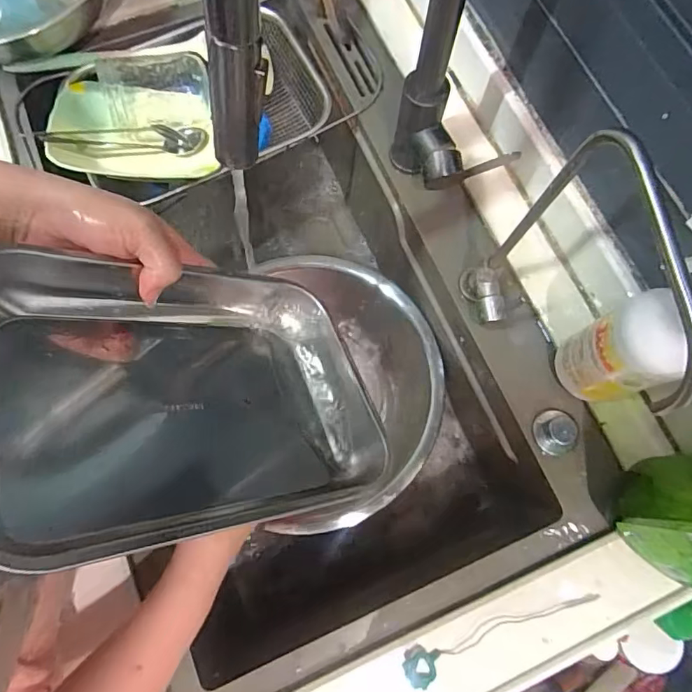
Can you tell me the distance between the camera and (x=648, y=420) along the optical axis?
49.4cm

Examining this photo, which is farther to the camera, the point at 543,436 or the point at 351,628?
the point at 543,436

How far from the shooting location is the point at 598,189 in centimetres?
47.1

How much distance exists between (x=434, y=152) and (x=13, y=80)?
1.671 feet

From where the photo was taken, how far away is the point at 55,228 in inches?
12.39

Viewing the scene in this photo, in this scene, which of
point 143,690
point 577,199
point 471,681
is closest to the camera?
point 143,690

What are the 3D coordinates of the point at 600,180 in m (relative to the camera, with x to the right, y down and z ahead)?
(0.239, -0.156, 0.466)

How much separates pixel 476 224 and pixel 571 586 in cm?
36.7

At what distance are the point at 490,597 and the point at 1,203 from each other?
18.98 inches

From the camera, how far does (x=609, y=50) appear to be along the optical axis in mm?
399

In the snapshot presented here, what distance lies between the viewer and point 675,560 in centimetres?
40.2

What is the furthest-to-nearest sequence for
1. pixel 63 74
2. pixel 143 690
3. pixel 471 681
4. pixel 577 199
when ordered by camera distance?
pixel 63 74, pixel 577 199, pixel 471 681, pixel 143 690

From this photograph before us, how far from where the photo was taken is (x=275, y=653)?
452 mm

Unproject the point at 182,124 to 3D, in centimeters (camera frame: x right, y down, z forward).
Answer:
(-20.2, -27.4, 61.4)

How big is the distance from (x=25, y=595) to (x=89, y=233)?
0.219m

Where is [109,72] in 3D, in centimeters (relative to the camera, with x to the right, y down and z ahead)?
(-27.6, -32.0, 58.0)

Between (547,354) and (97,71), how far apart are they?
1.974ft

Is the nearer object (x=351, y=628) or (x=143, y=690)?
(x=143, y=690)

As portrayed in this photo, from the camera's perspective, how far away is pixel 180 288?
36.3cm

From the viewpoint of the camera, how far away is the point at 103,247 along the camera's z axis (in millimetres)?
316

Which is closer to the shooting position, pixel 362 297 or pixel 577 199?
pixel 577 199

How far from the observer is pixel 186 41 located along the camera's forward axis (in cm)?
60.3

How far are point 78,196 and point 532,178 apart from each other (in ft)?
1.407
